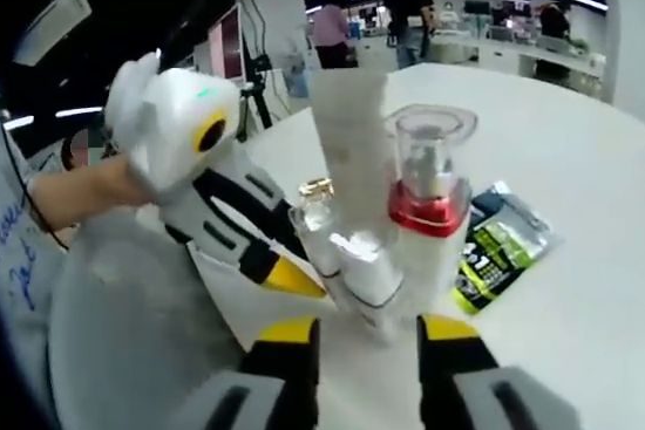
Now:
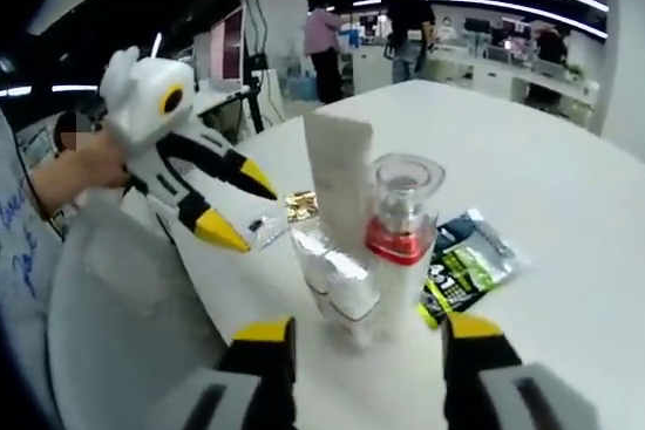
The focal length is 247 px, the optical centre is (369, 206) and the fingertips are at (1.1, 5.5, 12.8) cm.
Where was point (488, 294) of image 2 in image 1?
[525, 272]
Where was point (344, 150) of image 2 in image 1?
[353, 105]
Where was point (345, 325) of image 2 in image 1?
[365, 313]
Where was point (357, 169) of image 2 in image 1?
[371, 125]
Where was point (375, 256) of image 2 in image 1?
[399, 228]
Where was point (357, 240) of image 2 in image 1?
[377, 212]
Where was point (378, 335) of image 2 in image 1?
[404, 323]
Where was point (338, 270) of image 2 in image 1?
[354, 250]
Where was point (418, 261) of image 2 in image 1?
[454, 232]
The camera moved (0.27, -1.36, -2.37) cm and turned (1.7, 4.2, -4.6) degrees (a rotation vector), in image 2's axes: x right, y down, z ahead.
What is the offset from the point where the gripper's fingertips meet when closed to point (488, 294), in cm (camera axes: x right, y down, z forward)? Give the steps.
Match in image 1: (525, 272)
Lens distortion: too large to triangulate
Estimated depth ≈ 23.4 cm
Right of the camera ≈ 13.0 cm
Down from the camera ≈ 9.6 cm
From the fingertips = (right, down, depth) - fingertips = (13.0, 9.6, 23.4) - (1.1, 5.5, 12.8) = (11.9, 4.1, 10.6) cm
Would the fingertips close on that exact spot? no
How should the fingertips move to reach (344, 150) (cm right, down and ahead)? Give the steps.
Match in image 1: (353, 105)
Lens distortion: too large to triangulate
Estimated depth ≈ 13.4 cm
Right of the camera = (x - centre x) * depth / focal length = (344 - 369) * 13.4 / 247 = -1.4 cm
Down from the camera = (y - centre y) * depth / focal length = (150 - 206) * 13.4 / 247 = -3.0 cm
From the fingertips = (right, down, depth) - fingertips = (-1.4, -3.0, 13.4) - (1.1, 5.5, 12.8) = (-2.5, -8.5, 0.6) cm
Would the fingertips close on that exact spot? no
